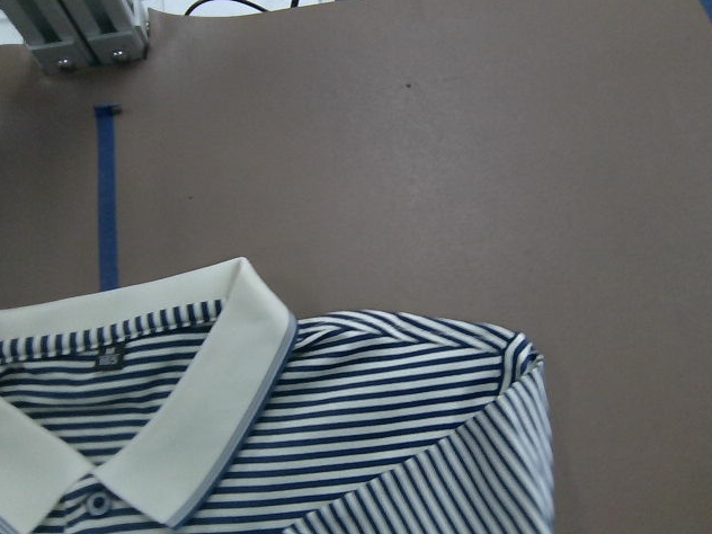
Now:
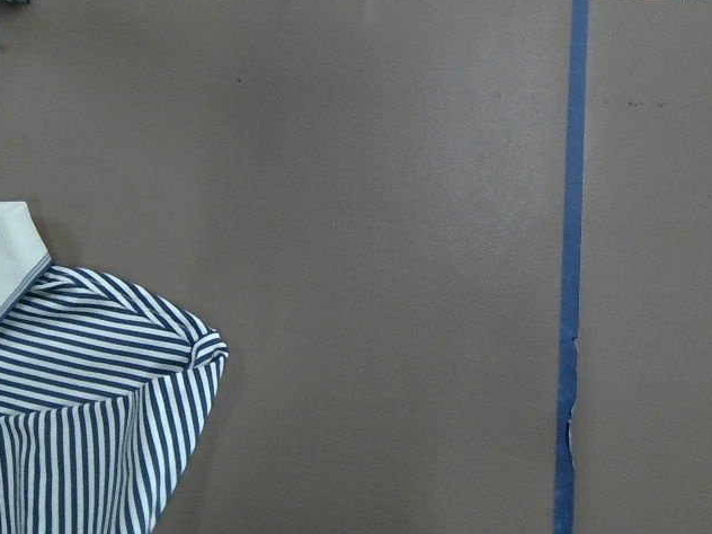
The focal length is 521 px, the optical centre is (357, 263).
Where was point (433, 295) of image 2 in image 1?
[705, 233]
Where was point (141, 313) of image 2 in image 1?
[423, 340]
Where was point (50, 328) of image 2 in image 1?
[324, 390]
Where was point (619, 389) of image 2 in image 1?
out of view
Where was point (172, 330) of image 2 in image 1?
[470, 346]
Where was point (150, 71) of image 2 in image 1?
[312, 98]
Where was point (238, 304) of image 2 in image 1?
[518, 301]
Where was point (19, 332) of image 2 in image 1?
[289, 408]
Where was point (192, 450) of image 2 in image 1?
[553, 469]
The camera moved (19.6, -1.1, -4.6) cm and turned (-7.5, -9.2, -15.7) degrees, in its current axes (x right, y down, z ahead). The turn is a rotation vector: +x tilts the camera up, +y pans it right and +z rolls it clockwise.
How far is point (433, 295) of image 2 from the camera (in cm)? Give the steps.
Match in image 1: (705, 233)
Lens distortion: small
Without the rotation = (705, 233) rotated by (7.5, 9.2, 15.7) degrees = (847, 278)
Shift in x = 847 - 433 = 414 px
Pixels from centre = 847 - 357 = 490 px
Depth = (focal length · move right - pixels from centre · move ahead) / shift = (521 · 19.6 - 490 · (-4.6)) / 414 = (10211.6 - (-2254)) / 414 = 12465.6 / 414 = 30.1 cm
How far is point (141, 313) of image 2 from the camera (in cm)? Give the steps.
Match in image 1: (423, 340)
Lens distortion: small
Without the rotation = (423, 340) rotated by (7.5, 9.2, 15.7) degrees = (493, 300)
Shift in x = 493 - 141 = 352 px
Pixels from centre = 493 - 357 = 136 px
Depth = (focal length · move right - pixels from centre · move ahead) / shift = (521 · 19.6 - 136 · (-4.6)) / 352 = (10211.6 - (-625.6)) / 352 = 10837.2 / 352 = 30.8 cm
